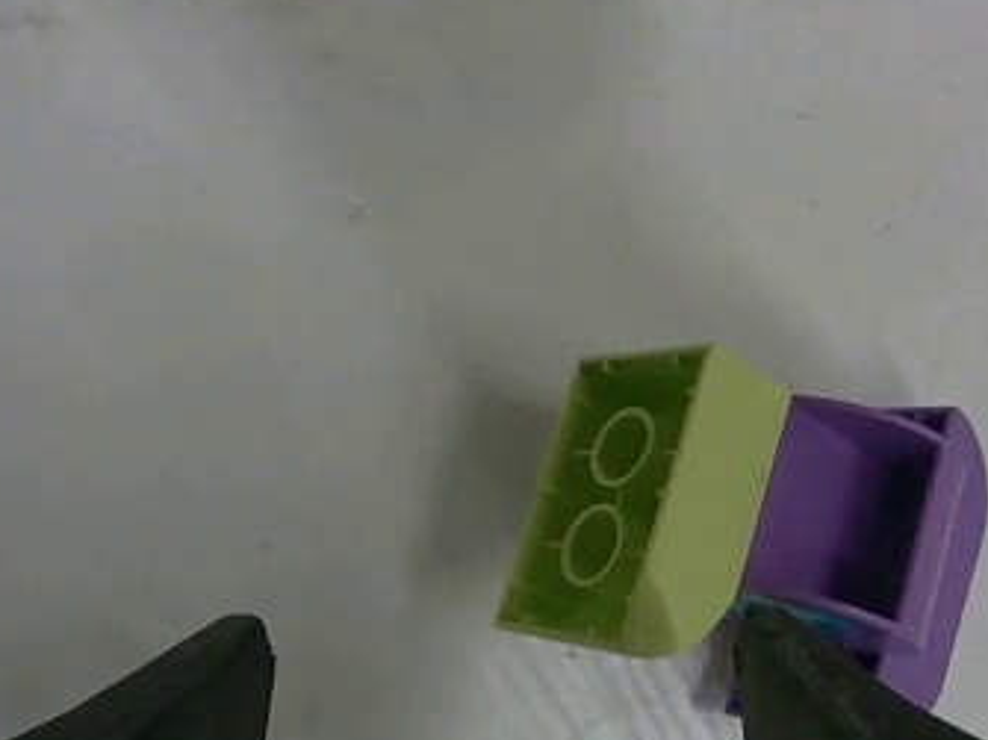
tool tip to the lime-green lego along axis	24 millimetres
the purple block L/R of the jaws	right
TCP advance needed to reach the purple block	29 millimetres
